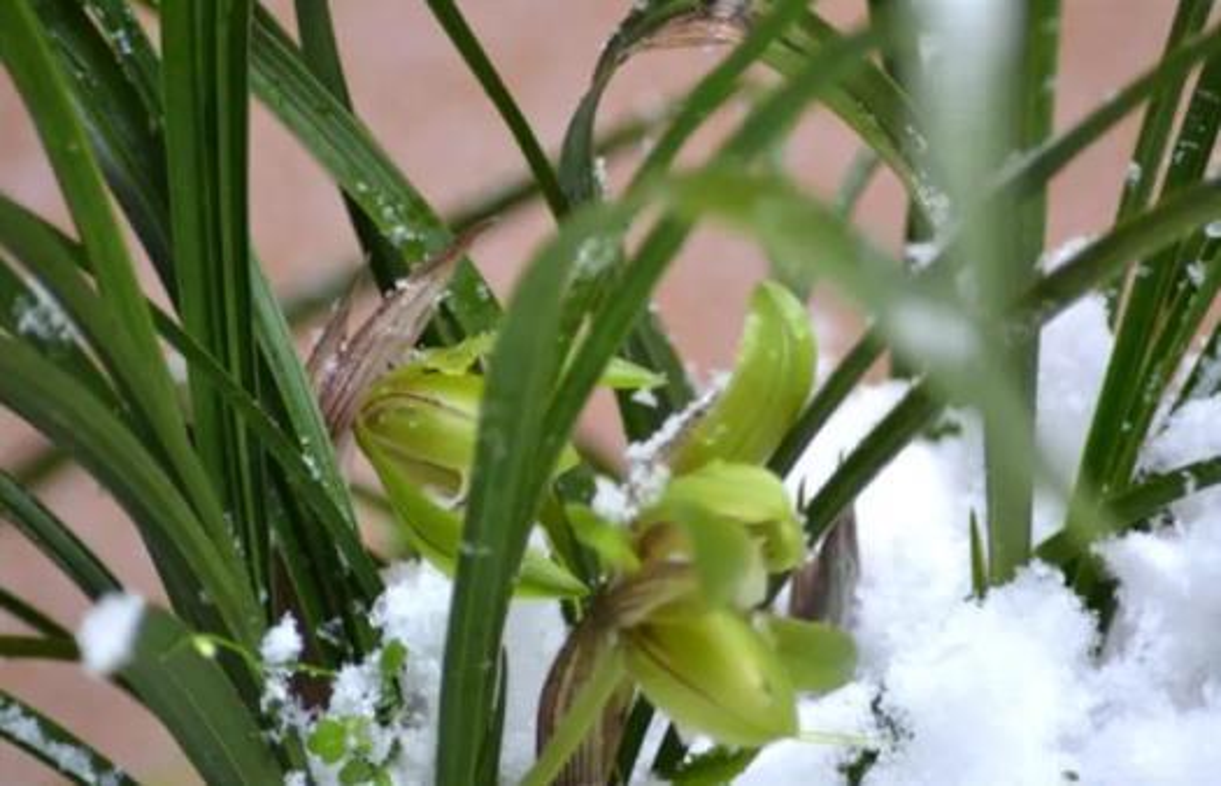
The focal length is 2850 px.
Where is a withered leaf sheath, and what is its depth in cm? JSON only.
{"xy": [377, 336], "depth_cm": 44.7}
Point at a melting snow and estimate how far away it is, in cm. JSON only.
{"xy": [110, 633], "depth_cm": 34.9}
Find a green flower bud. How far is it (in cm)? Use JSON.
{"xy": [447, 526], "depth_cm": 41.5}
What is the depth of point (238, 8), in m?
0.42
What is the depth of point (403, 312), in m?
0.45
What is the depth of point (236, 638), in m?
0.43
